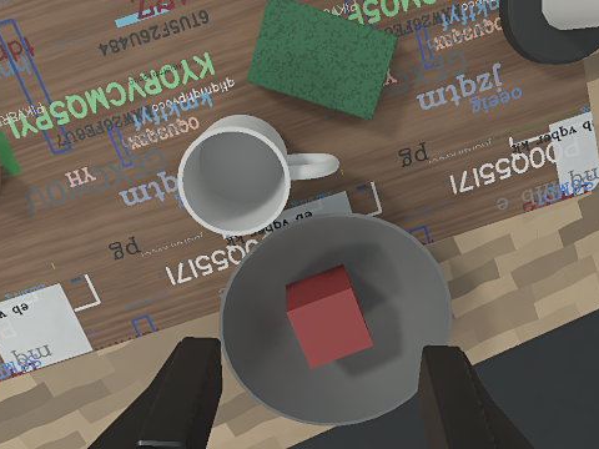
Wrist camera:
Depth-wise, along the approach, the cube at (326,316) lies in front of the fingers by 0.261 meters.
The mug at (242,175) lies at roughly 0.439 meters from the camera.
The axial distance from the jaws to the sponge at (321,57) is 0.312 meters.
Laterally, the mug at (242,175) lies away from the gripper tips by 0.069 meters to the left.
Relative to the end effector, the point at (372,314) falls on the right.
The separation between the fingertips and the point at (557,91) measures 0.398 meters.
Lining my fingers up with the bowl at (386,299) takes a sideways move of 0.050 meters to the right.
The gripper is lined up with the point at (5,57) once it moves 0.239 meters to the left and 0.041 meters up.
